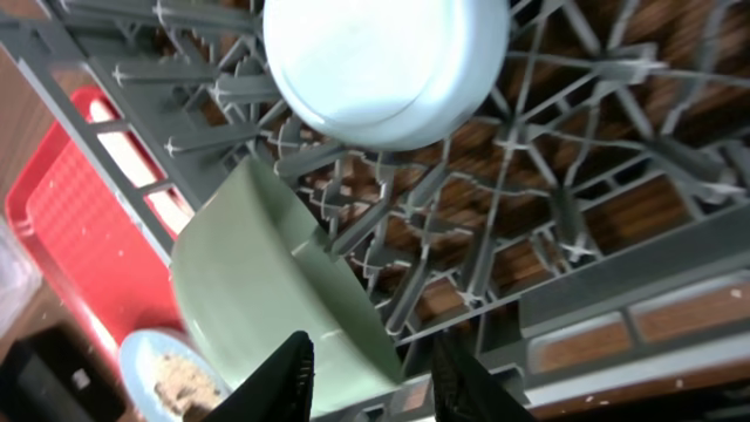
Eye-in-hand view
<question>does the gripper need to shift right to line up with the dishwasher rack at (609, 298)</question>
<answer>Yes</answer>
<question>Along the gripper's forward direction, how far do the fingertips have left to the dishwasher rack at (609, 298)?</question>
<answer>About 9.2 centimeters</answer>
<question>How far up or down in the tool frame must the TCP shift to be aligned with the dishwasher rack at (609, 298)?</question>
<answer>5.5 centimeters down</answer>
